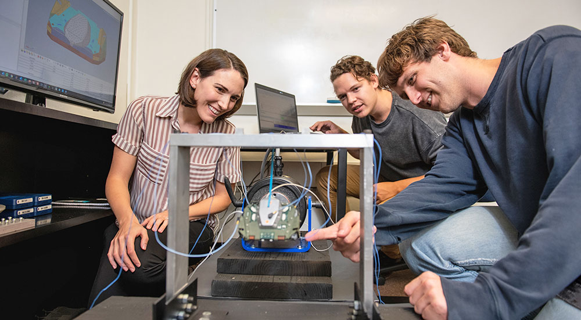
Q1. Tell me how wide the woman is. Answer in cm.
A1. It's about 40.9 cm across.

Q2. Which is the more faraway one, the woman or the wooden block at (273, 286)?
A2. It's the woman.

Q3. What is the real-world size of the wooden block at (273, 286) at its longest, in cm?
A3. My estimate is 27.7 cm.

